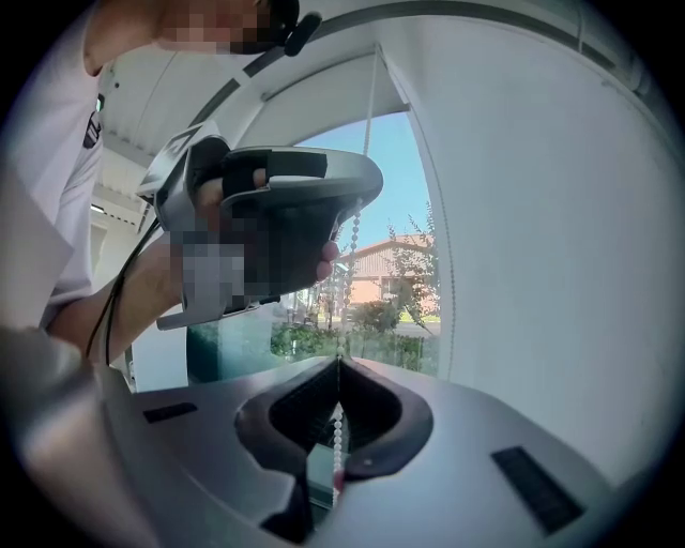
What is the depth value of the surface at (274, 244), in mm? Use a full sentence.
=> From where the picture was taken, the surface at (274, 244) is about 116 millimetres away.
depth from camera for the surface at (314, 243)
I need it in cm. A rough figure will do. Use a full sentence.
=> In camera coordinates, the surface at (314, 243) has a depth of 13 centimetres.
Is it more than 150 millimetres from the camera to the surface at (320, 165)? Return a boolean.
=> false
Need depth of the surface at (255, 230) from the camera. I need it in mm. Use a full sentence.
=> The distance from the camera to the surface at (255, 230) is 108 millimetres.
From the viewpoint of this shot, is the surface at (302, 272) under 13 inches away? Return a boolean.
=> true
